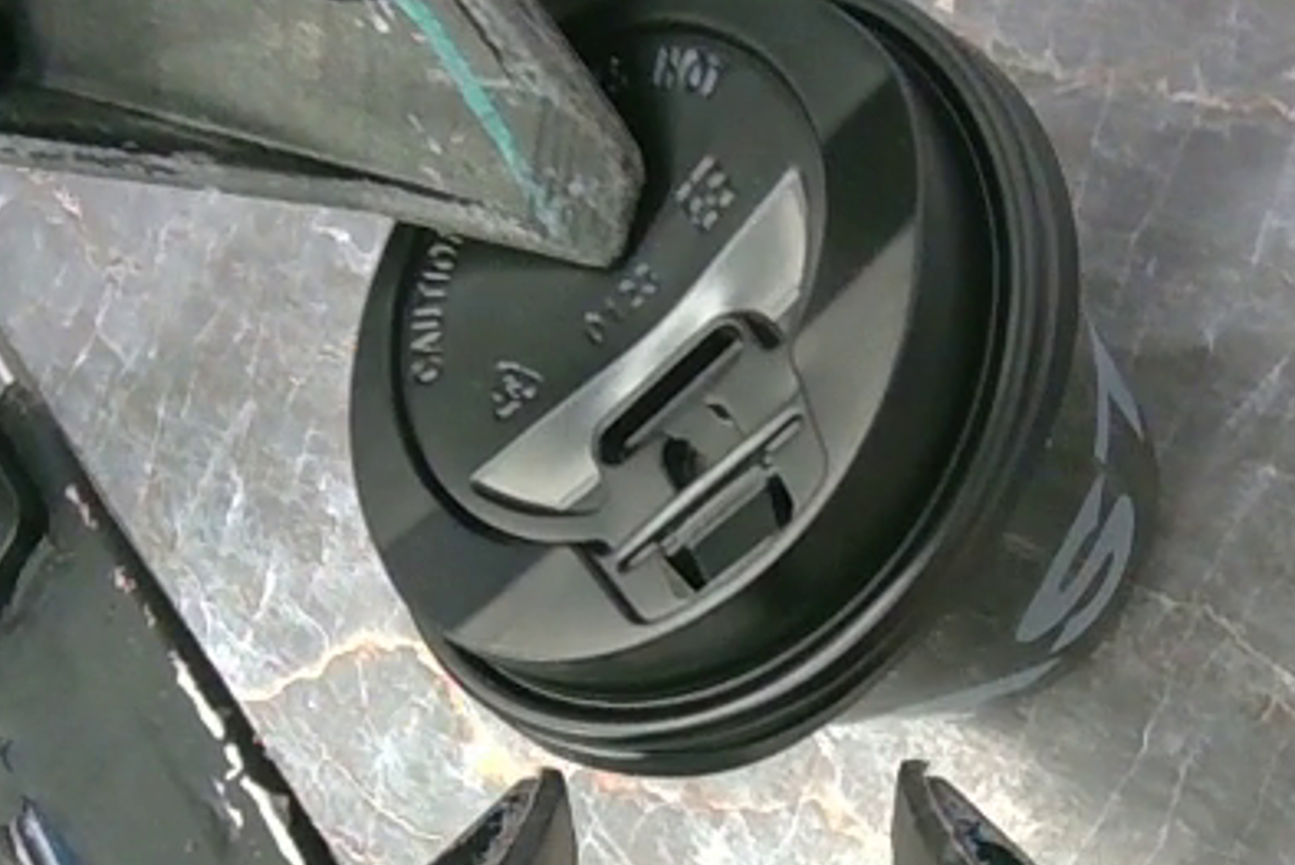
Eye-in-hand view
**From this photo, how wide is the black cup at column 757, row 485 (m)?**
0.083 m

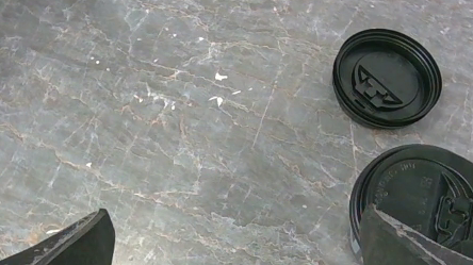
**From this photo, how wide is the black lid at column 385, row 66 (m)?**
0.093 m

